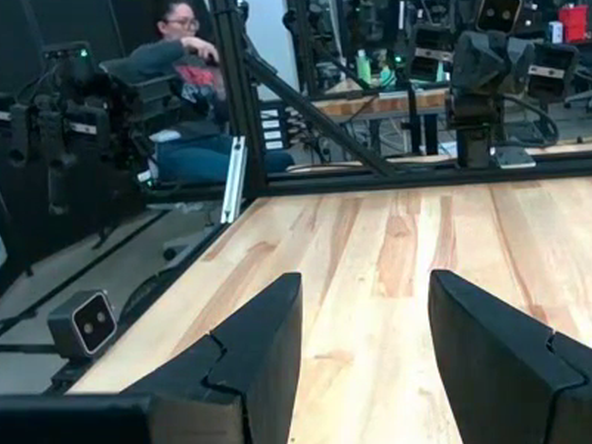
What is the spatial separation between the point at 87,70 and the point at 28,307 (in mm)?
2167

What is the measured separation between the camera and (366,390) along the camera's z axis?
345 mm

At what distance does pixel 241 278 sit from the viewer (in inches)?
21.61

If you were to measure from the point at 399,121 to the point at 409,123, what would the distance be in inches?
1.48

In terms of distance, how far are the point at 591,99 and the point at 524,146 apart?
4.558 meters

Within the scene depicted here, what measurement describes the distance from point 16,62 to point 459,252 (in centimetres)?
313.9

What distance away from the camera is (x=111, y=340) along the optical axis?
46.9 cm

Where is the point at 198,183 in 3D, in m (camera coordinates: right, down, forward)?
(-0.176, -0.071, 0.896)

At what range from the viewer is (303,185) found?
805 mm

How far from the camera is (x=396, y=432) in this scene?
304 millimetres

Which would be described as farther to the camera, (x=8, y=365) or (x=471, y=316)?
(x=8, y=365)

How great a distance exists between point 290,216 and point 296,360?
620mm

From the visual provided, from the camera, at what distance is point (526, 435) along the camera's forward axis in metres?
0.064

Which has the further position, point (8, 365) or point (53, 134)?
point (8, 365)

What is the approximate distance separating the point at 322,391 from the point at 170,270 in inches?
12.13

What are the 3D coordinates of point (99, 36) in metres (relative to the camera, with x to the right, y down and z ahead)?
(-1.417, -1.352, 3.574)

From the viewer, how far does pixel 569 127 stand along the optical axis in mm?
3962

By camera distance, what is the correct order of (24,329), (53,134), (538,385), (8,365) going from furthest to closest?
(24,329) → (8,365) → (53,134) → (538,385)

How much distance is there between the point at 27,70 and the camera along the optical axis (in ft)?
9.754

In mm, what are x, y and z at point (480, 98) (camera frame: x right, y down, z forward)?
(260, -175, 657)

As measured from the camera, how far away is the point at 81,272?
113.29 inches

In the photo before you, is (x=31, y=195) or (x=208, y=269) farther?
(x=31, y=195)

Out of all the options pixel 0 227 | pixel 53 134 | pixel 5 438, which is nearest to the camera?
pixel 5 438
